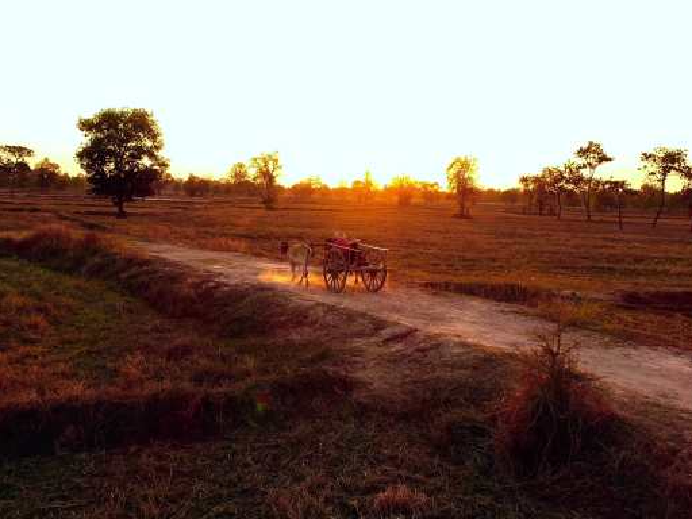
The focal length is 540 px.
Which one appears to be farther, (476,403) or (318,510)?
(476,403)

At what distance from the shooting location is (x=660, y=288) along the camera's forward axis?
68.7 feet

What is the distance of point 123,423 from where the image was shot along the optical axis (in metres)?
7.71

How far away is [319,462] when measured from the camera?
6590mm

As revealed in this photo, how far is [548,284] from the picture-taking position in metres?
20.3

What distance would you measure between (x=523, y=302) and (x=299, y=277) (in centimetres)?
711

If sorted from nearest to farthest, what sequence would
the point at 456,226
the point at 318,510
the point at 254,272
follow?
the point at 318,510 < the point at 254,272 < the point at 456,226

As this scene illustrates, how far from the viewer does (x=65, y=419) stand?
770cm

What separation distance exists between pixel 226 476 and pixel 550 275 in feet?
72.1

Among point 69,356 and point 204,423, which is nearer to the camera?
point 204,423

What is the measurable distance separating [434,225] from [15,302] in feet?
190

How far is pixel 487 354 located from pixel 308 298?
6270 millimetres

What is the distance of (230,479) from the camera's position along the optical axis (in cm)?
634

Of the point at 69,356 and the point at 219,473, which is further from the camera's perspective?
the point at 69,356

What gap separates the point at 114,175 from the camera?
52083 millimetres

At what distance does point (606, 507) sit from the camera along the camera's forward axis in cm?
557

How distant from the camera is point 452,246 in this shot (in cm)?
3960

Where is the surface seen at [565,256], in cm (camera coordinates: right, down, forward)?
(1390, -21, 3460)

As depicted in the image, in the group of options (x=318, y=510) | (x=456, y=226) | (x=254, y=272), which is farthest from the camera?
(x=456, y=226)

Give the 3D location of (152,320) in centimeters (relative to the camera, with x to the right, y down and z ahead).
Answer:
(-532, 169, 1461)

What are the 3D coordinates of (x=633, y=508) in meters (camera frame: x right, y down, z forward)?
(2.87, 2.50, 5.48)

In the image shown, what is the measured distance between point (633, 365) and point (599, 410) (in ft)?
11.9

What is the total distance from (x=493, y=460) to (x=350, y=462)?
170 cm
